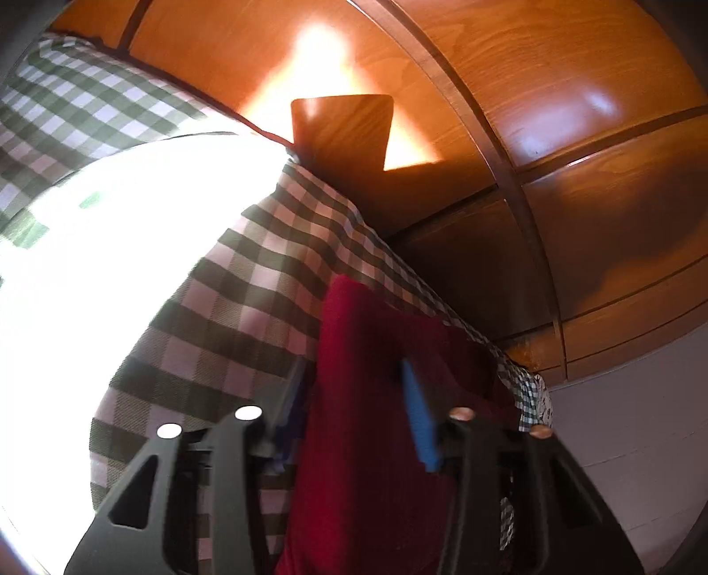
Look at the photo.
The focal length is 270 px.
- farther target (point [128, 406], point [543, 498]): point [128, 406]
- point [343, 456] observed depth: 0.102 m
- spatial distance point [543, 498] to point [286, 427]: 0.078 m
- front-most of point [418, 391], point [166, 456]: point [166, 456]
